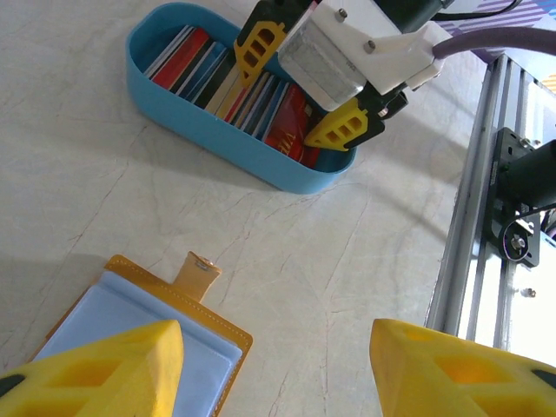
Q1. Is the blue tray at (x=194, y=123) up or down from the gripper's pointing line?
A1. up

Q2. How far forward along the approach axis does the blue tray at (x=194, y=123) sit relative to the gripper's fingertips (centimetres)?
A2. about 17.9 cm

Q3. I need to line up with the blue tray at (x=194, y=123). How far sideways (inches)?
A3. left 2.2 in

